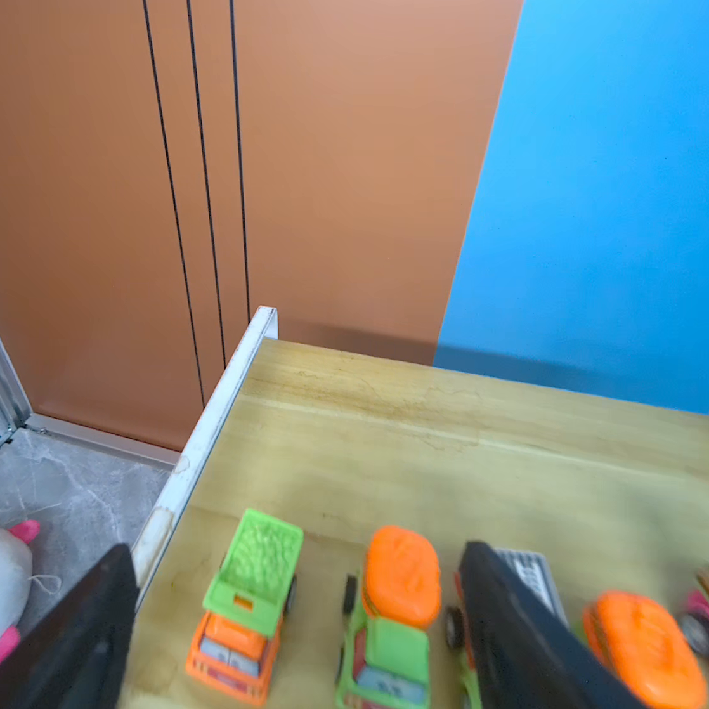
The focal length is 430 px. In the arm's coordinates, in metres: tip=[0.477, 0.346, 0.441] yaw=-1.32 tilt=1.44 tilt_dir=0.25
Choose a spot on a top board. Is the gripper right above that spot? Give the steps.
Top board: pixel (494, 440)
Spot straight below the gripper: below the image
Offset right in the image ≈ 0.106 m
Offset up in the image ≈ 0.113 m
Image right, in the arm's axes = (cos(yaw), sin(yaw)) = (cos(-1.32), sin(-1.32)) = (0.248, -0.969)
Image up, in the arm's axes = (-sin(yaw), cos(yaw)) = (0.969, 0.248)
Move = offset right × image right + offset up × image up = 0.106 × (0.248, -0.969) + 0.113 × (0.969, 0.248) = (0.136, -0.075) m
New position = tip + move = (0.477, 0.346) + (0.136, -0.075) = (0.613, 0.271) m
Length of the move = √(0.136² + (-0.075)²) = 0.155 m
Lined up (within 0.02 m)? 0.155 ≥ 0.02, so no
